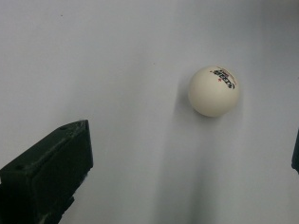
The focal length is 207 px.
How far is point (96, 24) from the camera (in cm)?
23.0
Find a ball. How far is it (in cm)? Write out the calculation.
Position in the image: (214, 89)
Endpoints: (188, 92), (239, 92)
Size in pixels = 239 − 188 = 51 px
Physical size ≈ 3.8 cm
Depth = focal length × physical size / size in pixels = 207 × 3.8 / 51 = 15.4 cm
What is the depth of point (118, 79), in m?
0.20
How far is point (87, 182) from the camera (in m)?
0.16
